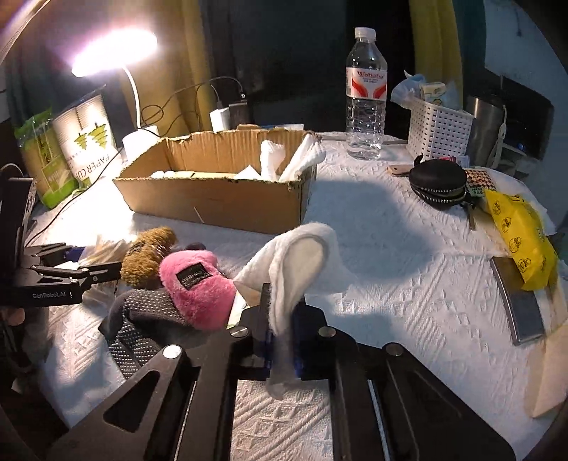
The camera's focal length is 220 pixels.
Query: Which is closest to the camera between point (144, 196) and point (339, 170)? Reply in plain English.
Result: Point (144, 196) is nearer the lens.
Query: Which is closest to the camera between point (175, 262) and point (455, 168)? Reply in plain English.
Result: Point (175, 262) is nearer the lens.
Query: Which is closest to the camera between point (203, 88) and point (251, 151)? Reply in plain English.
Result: Point (251, 151) is nearer the lens.
